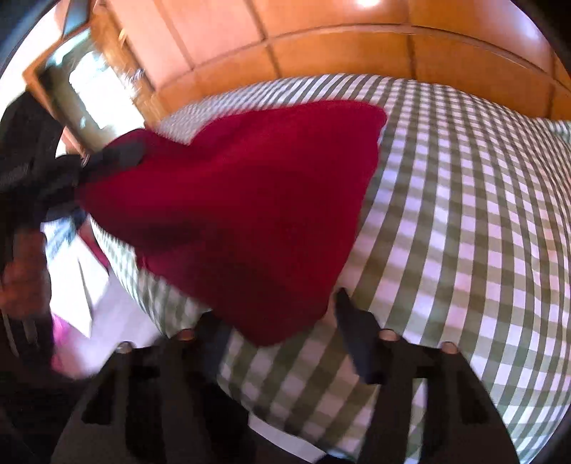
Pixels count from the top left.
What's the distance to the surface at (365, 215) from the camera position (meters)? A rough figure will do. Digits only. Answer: 0.18
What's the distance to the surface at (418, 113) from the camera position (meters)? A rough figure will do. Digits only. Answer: 0.23
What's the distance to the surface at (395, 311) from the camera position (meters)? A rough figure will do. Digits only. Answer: 0.13
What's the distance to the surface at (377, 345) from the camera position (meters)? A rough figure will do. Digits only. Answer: 0.07
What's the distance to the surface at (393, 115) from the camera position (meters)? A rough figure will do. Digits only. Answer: 0.25
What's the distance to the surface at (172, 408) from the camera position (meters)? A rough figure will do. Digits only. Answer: 0.04
